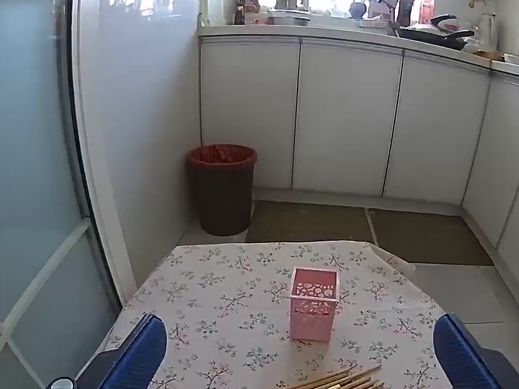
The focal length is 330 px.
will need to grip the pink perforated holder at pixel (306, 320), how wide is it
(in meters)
0.069 m
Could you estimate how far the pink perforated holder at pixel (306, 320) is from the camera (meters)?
0.504 m
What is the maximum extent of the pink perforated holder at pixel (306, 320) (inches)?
4.7 in
